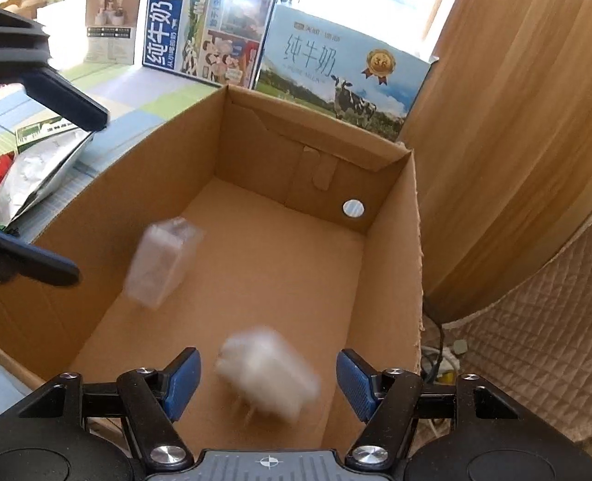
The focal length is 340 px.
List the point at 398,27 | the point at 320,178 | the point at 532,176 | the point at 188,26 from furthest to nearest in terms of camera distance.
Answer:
the point at 398,27 → the point at 532,176 → the point at 188,26 → the point at 320,178

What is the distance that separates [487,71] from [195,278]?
0.613 metres

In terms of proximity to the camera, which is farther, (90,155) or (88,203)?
(90,155)

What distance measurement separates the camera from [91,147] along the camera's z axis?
41.0cm

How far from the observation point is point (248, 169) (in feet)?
1.317

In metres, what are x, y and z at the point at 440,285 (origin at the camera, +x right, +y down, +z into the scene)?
(0.387, 0.114, 0.864)

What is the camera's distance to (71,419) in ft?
0.183

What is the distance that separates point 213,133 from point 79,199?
204 mm

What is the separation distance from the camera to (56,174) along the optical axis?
31.3 cm

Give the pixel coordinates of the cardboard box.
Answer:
(389, 249)

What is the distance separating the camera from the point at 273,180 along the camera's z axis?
0.402m

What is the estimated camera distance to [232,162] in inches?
15.78

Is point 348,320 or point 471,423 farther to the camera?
point 348,320

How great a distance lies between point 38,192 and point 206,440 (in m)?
0.297

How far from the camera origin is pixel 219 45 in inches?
22.14

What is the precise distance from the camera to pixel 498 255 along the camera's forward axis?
2.438 ft

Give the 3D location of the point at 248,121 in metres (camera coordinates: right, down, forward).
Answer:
(-0.050, -0.130, 0.359)

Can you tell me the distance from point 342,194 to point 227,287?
0.555 feet
